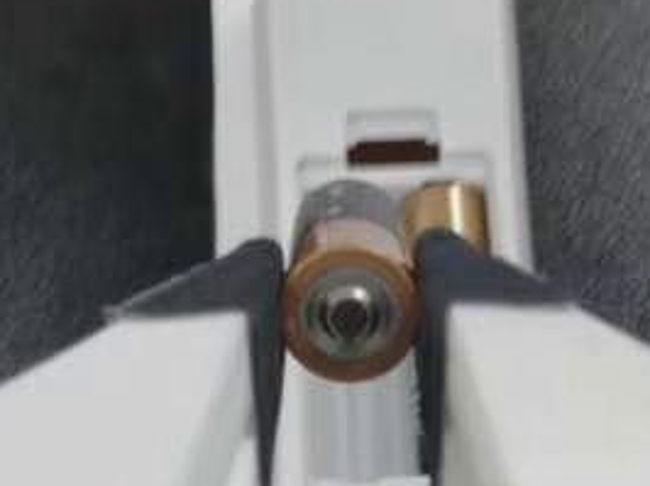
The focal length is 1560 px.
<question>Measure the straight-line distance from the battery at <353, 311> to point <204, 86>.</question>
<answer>7 in</answer>
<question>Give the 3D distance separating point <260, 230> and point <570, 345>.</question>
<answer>7 in</answer>
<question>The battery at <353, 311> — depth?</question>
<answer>5 in</answer>
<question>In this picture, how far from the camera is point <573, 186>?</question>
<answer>11 in</answer>
